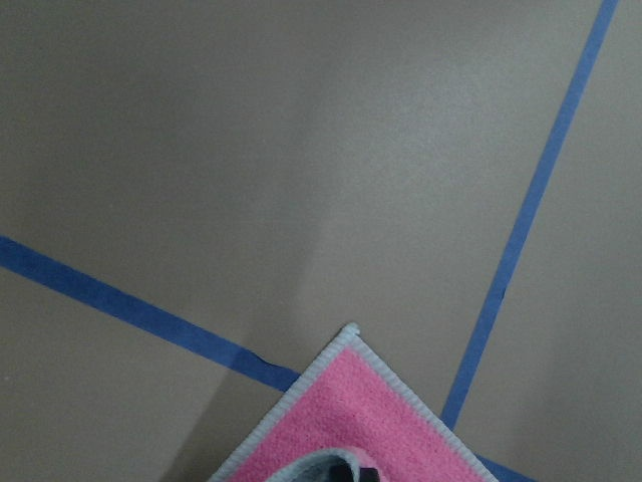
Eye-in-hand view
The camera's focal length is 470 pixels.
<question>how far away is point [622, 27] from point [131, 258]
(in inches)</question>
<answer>11.9</answer>
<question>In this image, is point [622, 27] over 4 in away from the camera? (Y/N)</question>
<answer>Y.</answer>
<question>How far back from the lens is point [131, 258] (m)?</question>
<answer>0.188</answer>
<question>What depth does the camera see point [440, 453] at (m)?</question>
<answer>0.229</answer>
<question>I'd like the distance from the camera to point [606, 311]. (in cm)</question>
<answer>26.7</answer>
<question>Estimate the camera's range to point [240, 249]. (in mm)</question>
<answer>202</answer>
